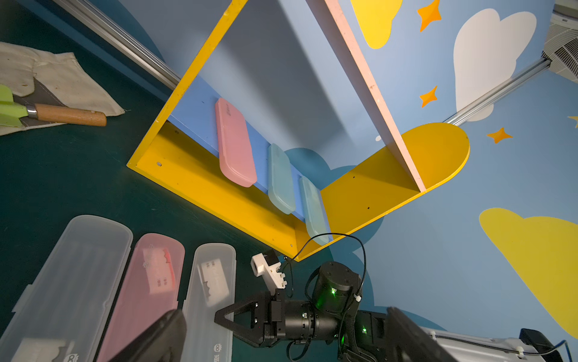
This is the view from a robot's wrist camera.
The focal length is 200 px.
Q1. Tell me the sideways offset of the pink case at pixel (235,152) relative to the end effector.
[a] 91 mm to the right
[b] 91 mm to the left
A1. b

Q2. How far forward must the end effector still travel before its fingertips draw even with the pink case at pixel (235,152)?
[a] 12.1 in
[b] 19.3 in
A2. a

